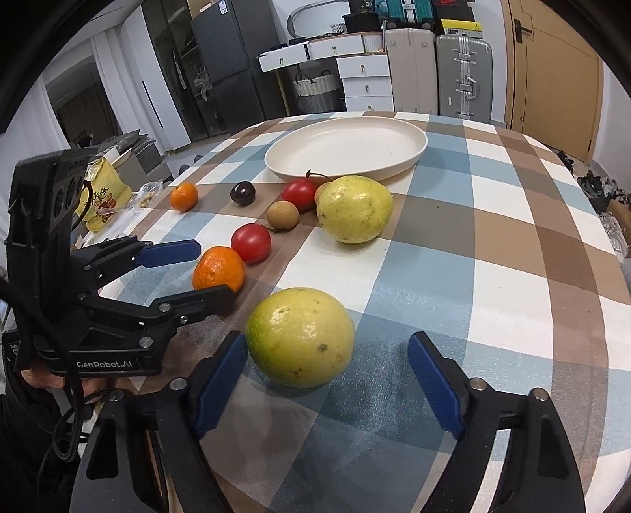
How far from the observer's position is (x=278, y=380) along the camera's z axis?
0.109 metres

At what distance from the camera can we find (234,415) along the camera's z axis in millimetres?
124

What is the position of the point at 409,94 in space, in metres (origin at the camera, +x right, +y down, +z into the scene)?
(0.597, -1.284, 1.322)

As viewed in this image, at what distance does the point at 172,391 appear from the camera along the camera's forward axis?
2.47 inches

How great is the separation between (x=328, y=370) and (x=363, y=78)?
6.483ft

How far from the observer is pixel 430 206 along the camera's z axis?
214 mm

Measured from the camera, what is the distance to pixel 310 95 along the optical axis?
162.1cm

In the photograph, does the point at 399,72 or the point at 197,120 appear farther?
the point at 197,120

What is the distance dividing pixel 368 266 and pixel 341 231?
0.034 meters

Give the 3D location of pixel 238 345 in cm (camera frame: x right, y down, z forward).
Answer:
(-4.0, 3.3, 10.1)

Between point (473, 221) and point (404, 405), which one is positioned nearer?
point (404, 405)

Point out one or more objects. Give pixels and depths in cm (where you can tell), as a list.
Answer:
- yellow snack bag (103,195)
- yellow-green fruit (302,336): 10.1 cm

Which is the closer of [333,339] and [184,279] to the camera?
[333,339]

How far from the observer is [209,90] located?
1.868 m

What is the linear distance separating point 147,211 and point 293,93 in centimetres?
205.7

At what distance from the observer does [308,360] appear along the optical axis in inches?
3.94

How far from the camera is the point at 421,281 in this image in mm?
164

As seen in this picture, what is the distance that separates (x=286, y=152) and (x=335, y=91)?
1.908 meters
